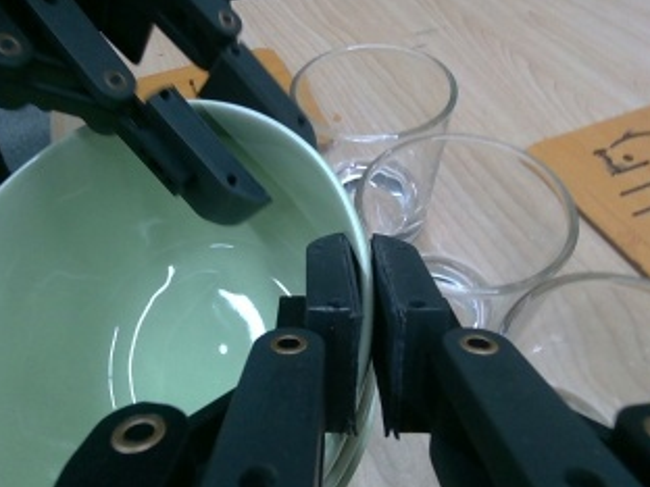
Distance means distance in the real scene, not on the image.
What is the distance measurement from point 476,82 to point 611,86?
0.317 ft

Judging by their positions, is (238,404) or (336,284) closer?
(238,404)

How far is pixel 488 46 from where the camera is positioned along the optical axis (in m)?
0.374

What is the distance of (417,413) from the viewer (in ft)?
0.260

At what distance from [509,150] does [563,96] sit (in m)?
0.202

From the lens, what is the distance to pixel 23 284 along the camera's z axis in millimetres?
159

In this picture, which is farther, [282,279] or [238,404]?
[282,279]

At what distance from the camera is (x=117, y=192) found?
16.9 cm

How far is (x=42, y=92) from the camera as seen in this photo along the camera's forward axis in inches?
4.24

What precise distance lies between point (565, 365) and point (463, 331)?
0.151 metres

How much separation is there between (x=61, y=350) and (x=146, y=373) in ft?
0.106

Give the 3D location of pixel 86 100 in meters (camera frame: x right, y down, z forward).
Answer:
(-0.060, -0.036, 0.112)

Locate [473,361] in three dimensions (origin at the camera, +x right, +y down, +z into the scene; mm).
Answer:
(22, 17, 67)

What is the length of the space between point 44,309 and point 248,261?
3.01 inches

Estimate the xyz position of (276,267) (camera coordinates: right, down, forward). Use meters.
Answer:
(-0.019, 0.009, 0.175)

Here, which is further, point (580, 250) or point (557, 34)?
point (557, 34)

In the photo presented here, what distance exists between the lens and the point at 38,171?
156 mm

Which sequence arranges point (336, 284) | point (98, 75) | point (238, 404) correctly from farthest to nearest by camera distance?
point (98, 75) → point (336, 284) → point (238, 404)

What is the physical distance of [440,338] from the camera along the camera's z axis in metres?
0.073

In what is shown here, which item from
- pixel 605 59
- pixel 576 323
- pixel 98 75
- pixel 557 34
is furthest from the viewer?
pixel 557 34

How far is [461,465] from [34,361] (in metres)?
0.156

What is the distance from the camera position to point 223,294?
0.182 metres

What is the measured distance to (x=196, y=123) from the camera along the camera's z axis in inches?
4.73
